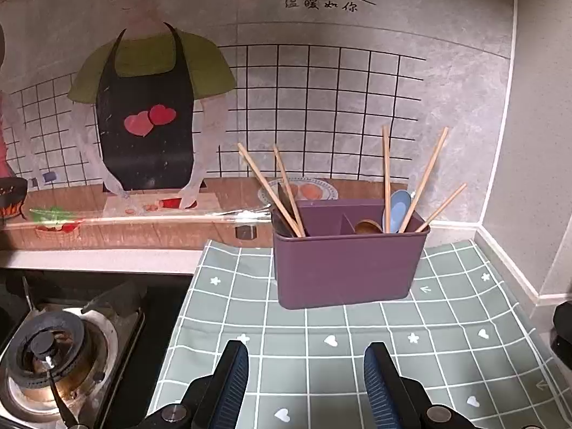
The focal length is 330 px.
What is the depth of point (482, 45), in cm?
35.8
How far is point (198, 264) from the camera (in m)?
0.46
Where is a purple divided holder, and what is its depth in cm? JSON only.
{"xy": [334, 265], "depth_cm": 38.7}
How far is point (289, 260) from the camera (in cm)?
37.5
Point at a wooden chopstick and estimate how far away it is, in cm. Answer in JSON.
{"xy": [431, 163], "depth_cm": 40.2}
